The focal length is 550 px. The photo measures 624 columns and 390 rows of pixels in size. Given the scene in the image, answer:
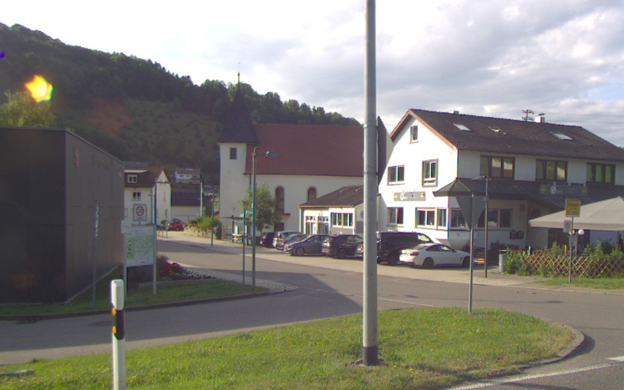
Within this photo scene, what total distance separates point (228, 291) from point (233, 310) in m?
3.22

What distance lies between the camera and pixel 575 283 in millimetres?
20285

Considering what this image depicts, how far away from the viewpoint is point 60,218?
1880 centimetres

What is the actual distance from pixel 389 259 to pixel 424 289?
15.3 meters

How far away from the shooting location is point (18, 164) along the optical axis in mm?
18558

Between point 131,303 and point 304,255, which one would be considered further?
point 304,255

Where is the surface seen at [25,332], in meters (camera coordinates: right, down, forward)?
(-6.77, 3.12, 12.99)

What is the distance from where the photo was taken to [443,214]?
33.8m

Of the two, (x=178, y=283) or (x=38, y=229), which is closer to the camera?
(x=38, y=229)

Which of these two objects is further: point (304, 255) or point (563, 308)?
point (304, 255)

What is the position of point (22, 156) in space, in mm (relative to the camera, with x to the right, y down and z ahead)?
(-9568, -1191, 18548)

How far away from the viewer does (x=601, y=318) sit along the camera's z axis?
1109 centimetres

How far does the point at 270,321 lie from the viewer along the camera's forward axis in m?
12.1

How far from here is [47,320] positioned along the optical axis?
1456cm

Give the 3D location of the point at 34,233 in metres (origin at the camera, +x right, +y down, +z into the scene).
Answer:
(-9.28, 1.25, 18.57)

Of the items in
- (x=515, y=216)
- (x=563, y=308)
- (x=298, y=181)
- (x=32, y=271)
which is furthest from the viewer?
(x=298, y=181)

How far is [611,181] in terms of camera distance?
40.2 m

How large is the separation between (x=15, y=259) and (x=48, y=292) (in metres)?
1.49

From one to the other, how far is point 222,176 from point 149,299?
53.6m

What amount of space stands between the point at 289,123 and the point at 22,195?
54.4 m

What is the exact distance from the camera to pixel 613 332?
9.26m

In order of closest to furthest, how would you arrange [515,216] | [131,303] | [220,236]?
[131,303]
[515,216]
[220,236]

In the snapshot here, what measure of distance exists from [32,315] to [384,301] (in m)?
9.96
